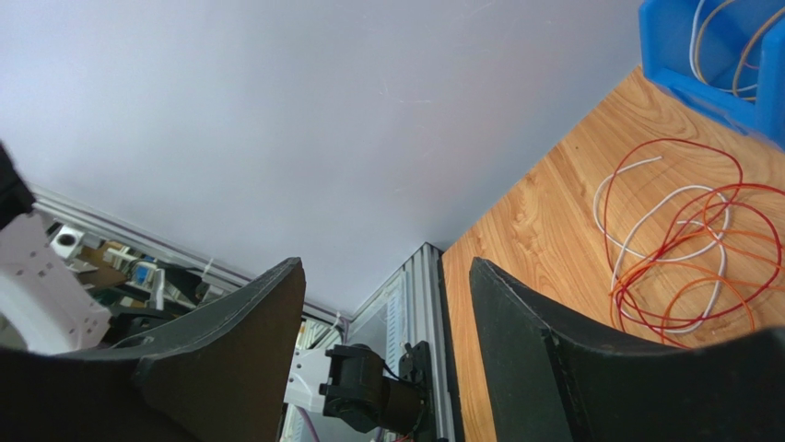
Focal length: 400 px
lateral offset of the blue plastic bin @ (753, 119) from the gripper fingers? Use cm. 26.3 right
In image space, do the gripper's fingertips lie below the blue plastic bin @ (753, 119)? yes
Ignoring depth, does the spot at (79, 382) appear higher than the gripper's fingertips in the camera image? no
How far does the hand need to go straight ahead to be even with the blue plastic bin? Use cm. 15.4
